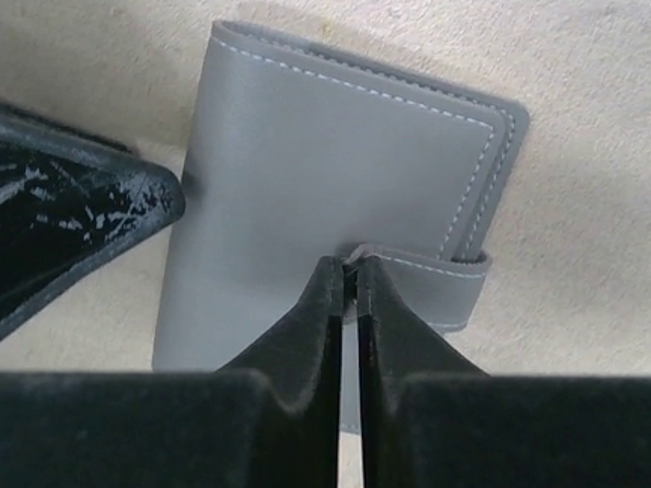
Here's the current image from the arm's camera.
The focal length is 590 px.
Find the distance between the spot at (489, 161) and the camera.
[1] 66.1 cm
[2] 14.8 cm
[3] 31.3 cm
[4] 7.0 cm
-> [2] 14.8 cm
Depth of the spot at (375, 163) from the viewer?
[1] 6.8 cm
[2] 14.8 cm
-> [2] 14.8 cm
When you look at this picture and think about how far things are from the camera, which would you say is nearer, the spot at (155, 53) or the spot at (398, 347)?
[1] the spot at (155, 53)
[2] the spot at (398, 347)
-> [2] the spot at (398, 347)
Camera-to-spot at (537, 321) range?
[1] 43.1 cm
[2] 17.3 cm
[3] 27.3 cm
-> [2] 17.3 cm
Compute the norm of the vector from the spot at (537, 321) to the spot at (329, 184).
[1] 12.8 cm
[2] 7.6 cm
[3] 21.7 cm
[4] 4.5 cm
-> [2] 7.6 cm
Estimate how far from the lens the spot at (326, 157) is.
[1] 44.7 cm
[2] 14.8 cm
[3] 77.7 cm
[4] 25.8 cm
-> [2] 14.8 cm
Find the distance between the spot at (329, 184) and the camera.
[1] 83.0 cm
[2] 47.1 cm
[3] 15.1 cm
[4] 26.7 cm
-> [3] 15.1 cm
